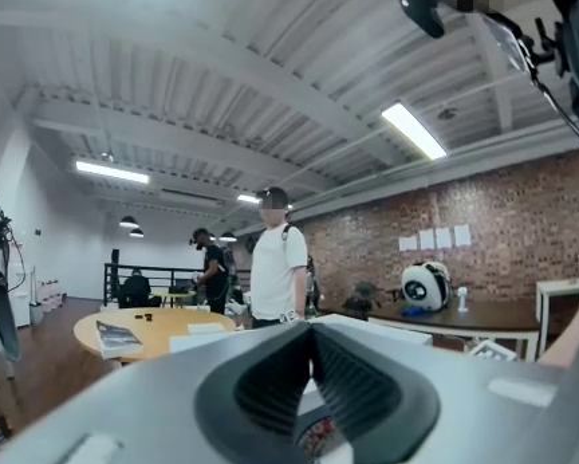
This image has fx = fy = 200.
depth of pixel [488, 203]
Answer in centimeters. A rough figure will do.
203
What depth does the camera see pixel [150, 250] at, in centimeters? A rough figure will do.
423
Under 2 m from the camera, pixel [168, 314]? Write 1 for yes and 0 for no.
1
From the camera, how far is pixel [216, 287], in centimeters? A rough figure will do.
250
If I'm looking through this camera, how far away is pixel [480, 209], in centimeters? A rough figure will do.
212
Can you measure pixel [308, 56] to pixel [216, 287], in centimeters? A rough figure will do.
273
